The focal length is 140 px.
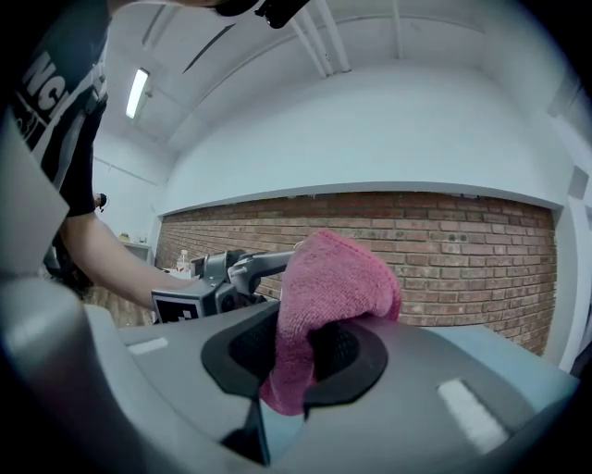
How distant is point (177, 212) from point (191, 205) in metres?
0.89

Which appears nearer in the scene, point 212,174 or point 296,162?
point 296,162

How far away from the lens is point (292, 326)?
77 millimetres

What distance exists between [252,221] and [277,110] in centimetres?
117.0

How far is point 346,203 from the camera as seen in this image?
0.78 m

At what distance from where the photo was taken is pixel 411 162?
20.85 inches

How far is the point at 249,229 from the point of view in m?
1.09

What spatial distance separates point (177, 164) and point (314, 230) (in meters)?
4.18

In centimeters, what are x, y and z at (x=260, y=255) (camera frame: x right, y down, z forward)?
(-4.7, 2.6, 16.4)

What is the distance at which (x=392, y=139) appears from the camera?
0.59 metres

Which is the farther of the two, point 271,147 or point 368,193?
point 271,147

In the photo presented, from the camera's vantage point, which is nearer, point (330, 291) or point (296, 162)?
point (330, 291)

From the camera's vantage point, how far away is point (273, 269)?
0.16 metres

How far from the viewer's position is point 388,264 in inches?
24.02

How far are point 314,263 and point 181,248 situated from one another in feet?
7.76

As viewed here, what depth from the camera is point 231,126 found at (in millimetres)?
1555

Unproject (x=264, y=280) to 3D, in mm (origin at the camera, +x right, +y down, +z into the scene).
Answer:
(-241, 315, 914)

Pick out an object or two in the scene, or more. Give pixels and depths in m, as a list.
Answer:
- cloth [333, 278]: 0.085 m
